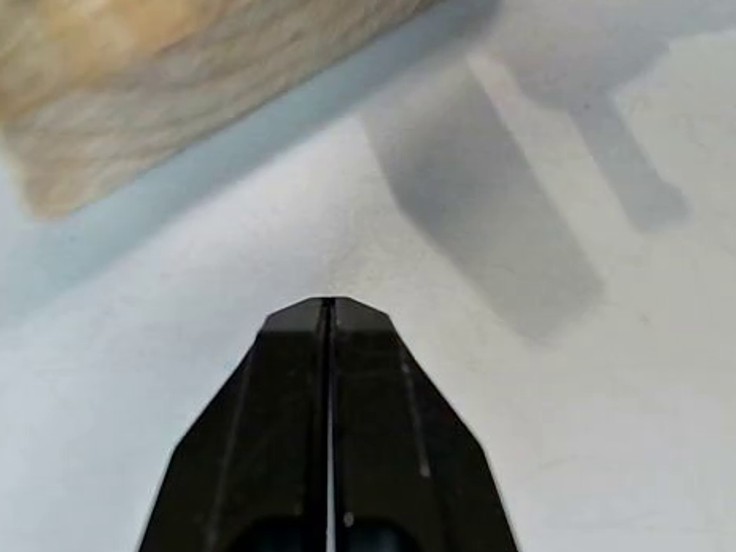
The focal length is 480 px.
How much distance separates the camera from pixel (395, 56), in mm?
Somewhere near 132 millimetres.

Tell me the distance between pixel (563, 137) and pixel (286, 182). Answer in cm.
roughly 7.5 centimetres

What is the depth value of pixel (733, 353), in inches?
Approximately 4.8 inches.

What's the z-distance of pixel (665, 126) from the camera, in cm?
Roughly 14.0 centimetres.

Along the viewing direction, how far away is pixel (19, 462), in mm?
Looks like 90 millimetres.

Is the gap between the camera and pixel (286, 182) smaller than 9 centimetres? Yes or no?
no

